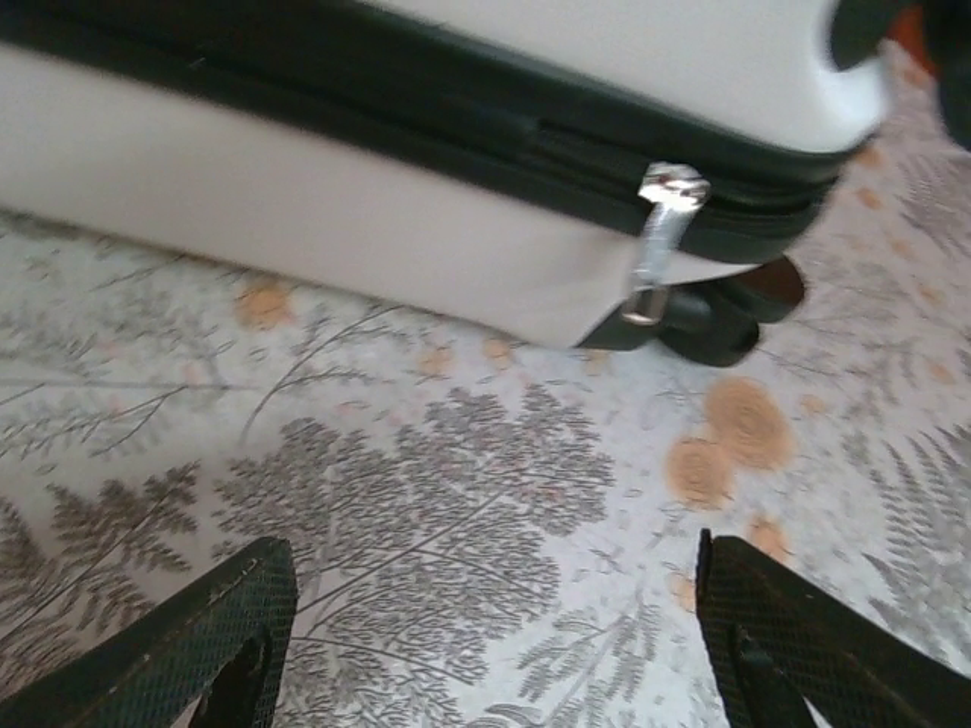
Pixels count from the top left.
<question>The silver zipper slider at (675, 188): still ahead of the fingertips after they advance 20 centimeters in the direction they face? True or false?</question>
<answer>false</answer>
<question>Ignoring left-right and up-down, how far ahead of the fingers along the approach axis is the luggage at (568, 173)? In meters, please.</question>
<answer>roughly 0.090 meters</answer>
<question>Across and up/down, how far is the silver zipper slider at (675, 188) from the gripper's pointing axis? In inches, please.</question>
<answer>right: 1.8 inches, then up: 1.8 inches</answer>
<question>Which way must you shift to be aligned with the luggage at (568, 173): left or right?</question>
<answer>right</answer>
